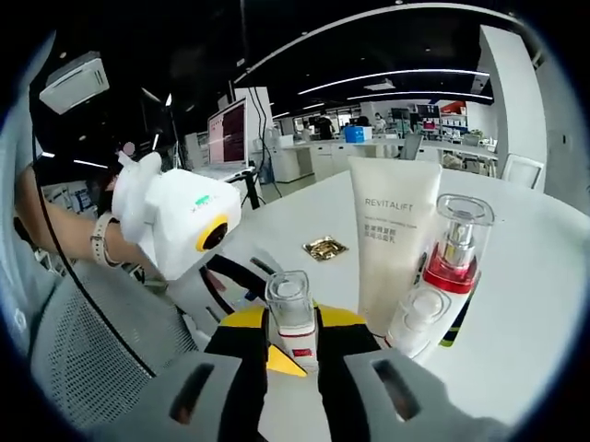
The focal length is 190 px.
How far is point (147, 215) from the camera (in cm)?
9.1
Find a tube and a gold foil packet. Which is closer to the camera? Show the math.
Tube: at (396, 191), depth ≈ 10.2 cm
Gold foil packet: at (324, 248), depth ≈ 36.1 cm
Depths: 10.2 < 36.1
Closer to the camera: tube
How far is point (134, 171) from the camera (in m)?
0.081
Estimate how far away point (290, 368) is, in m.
0.122
